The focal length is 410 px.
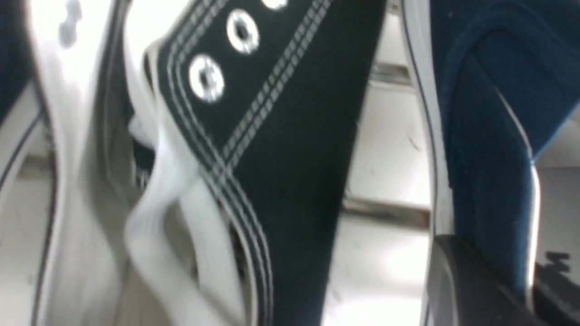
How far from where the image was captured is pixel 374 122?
254mm

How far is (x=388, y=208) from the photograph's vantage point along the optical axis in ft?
0.798

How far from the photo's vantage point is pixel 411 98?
25.9 centimetres

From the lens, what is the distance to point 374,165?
9.76 inches

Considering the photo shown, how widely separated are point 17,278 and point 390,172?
21.7cm

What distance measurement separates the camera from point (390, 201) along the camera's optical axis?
24.4 centimetres

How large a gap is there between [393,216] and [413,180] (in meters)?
0.025

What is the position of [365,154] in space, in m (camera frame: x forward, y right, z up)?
(0.249, 0.041, 0.010)

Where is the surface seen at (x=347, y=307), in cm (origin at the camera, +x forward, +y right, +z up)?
(23.0, 2.7, -7.7)

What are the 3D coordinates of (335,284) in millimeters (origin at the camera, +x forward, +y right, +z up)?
(232, 21, -65)

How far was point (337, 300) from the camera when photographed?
9.08 inches

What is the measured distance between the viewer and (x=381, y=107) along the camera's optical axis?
0.842 ft

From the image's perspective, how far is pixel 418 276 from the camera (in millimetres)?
235

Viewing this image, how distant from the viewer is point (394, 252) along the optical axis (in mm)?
238

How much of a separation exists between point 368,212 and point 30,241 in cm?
19.1
